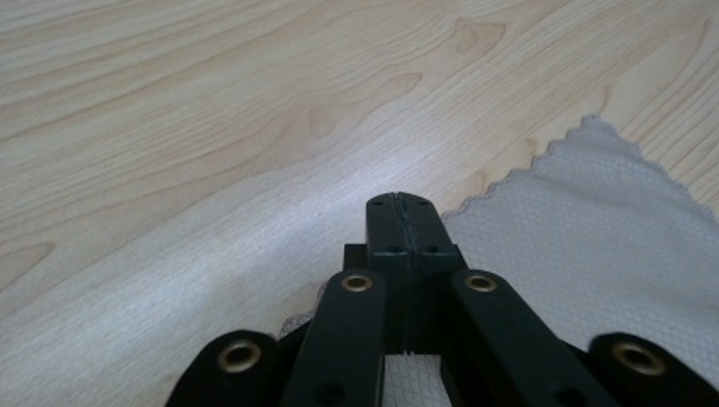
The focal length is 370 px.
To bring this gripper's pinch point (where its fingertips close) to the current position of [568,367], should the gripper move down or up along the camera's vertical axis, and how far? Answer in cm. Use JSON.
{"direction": "down", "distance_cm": 1.6}

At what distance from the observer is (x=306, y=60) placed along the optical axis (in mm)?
173

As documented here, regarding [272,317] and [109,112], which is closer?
[272,317]

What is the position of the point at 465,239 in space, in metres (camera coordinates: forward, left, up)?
(0.145, -0.042, -0.014)

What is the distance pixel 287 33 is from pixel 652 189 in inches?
7.38

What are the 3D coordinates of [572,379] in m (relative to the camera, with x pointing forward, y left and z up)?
(0.051, -0.029, -0.024)

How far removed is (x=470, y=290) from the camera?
0.072m

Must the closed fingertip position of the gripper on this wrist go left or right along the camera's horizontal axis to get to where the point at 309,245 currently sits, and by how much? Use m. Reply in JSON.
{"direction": "left", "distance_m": 0.028}

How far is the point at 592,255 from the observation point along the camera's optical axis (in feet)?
0.493

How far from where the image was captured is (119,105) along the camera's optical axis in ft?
0.488

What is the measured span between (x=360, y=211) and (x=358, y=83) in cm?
6.5

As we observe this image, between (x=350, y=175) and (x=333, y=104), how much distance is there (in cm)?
3.7

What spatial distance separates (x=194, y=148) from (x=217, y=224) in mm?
35

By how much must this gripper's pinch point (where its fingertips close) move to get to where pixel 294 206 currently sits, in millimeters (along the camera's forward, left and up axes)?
(28, 35, 7)

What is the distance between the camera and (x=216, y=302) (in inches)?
4.84

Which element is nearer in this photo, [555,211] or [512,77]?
[555,211]

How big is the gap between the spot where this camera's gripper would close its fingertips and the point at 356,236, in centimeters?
2.9

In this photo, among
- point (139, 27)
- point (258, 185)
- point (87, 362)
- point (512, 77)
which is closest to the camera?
point (87, 362)

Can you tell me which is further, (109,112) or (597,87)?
(597,87)

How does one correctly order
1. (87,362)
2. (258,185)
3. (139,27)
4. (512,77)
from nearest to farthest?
(87,362) < (258,185) < (139,27) < (512,77)

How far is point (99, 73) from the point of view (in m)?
0.154

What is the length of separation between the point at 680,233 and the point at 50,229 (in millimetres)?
250

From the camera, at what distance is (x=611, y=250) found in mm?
153

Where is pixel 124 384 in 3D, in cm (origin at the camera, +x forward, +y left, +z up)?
(11.0, 7.1, -5.4)

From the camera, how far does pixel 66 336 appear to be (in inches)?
4.43

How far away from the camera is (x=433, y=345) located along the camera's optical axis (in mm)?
84
